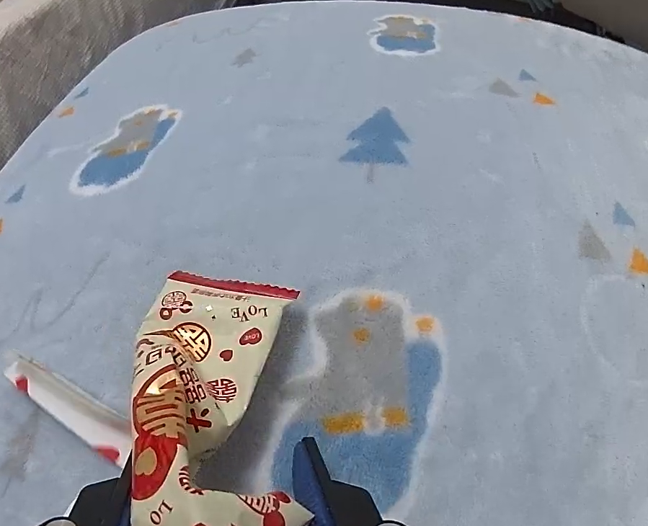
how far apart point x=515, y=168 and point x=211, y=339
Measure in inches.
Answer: 6.6 inches
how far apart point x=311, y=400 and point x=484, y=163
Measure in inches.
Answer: 5.7 inches
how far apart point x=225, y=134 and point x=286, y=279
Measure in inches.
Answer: 4.5 inches
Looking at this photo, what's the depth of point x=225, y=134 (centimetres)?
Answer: 24.2 centimetres
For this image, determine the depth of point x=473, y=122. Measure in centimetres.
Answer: 23.2 centimetres
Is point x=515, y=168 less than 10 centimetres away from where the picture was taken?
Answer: No
